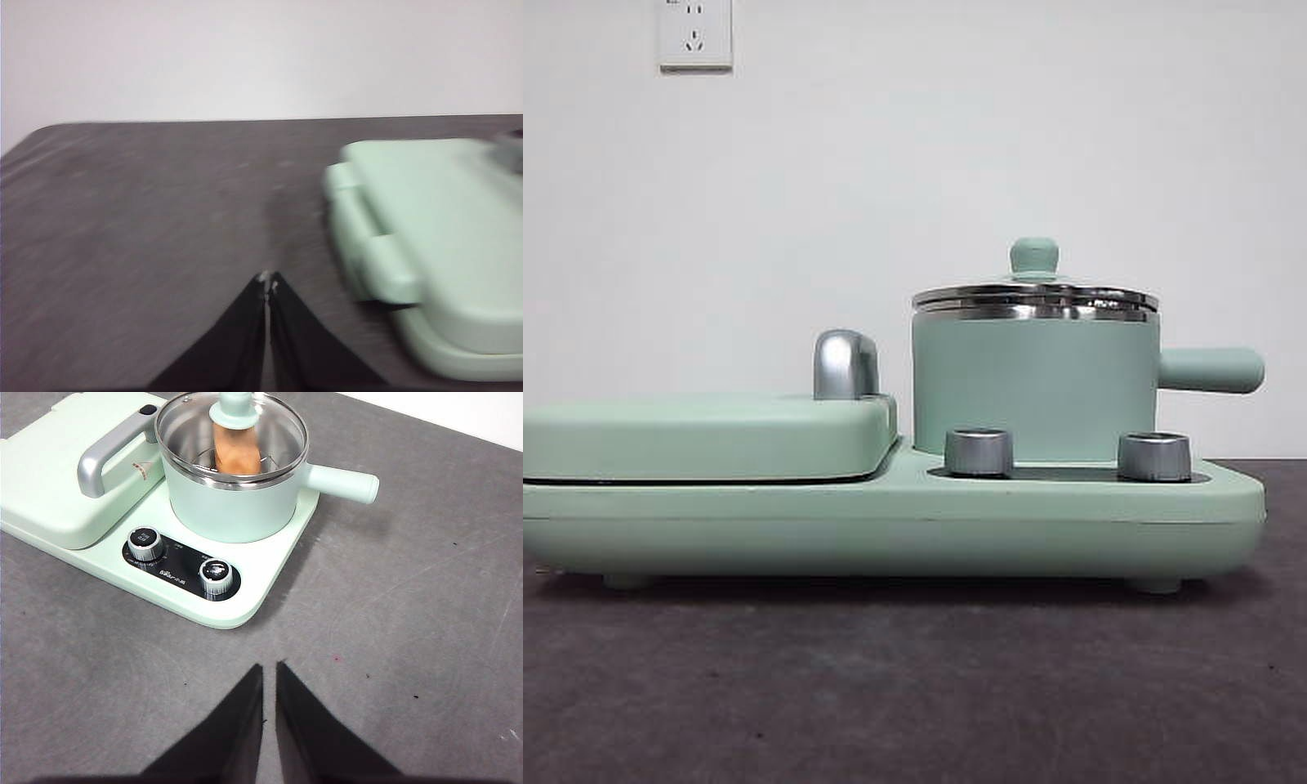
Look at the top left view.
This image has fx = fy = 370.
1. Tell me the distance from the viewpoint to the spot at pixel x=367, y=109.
It's roughly 73.0 centimeters from the lens.
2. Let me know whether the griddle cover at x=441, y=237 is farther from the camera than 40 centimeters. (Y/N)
N
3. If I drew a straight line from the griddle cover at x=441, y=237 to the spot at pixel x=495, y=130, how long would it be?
Just about 49.0 centimeters.
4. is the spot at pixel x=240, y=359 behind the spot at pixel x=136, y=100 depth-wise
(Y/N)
N
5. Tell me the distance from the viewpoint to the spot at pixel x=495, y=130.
64.7 centimeters.
